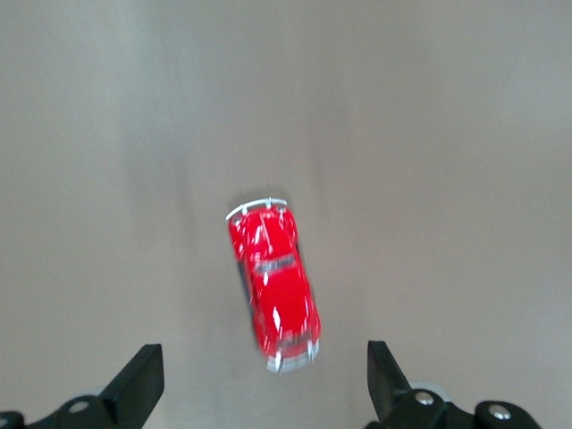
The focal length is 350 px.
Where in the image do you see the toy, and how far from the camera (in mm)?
(273,284), 226 mm

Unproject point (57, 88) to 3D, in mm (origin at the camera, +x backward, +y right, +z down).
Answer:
(-224, -151, -84)

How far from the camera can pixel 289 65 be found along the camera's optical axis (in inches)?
10.10

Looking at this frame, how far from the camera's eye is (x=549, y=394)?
0.30 metres

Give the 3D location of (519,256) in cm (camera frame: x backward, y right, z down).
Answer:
(-29.7, 20.0, 3.3)

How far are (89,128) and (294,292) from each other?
17.4cm

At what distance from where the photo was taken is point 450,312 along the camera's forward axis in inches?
11.09

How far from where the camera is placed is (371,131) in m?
0.27

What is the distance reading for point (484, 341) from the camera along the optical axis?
11.34 inches

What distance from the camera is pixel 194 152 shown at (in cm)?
24.1

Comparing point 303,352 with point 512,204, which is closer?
point 303,352

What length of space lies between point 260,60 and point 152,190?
122 mm

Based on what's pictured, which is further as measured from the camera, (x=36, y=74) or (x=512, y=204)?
(x=512, y=204)

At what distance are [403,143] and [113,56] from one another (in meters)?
0.22

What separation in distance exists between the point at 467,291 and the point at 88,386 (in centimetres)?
29.1

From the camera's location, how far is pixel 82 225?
22.6cm

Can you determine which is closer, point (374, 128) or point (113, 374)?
point (113, 374)

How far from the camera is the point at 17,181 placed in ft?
0.71
